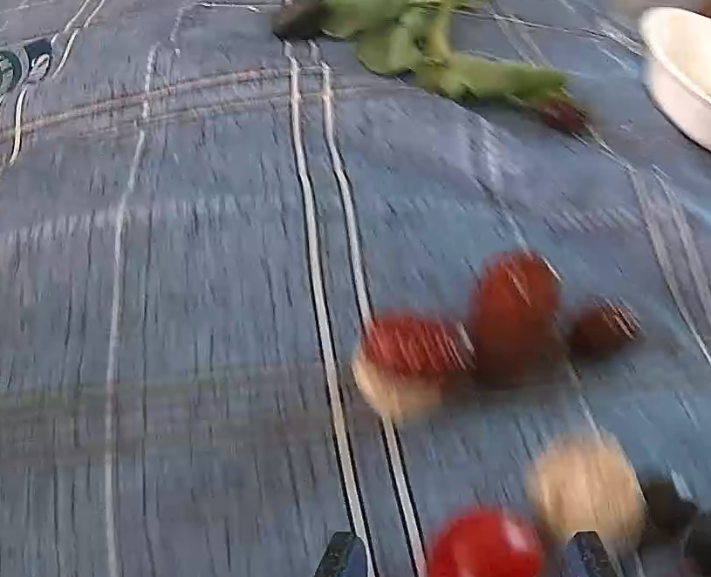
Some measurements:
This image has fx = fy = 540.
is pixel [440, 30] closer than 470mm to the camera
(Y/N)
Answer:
Y
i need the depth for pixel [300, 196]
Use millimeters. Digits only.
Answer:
203
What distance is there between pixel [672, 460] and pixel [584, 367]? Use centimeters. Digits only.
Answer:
4.7
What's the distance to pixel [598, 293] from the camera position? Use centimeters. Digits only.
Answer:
19.8
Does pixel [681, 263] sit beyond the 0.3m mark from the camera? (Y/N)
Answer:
N
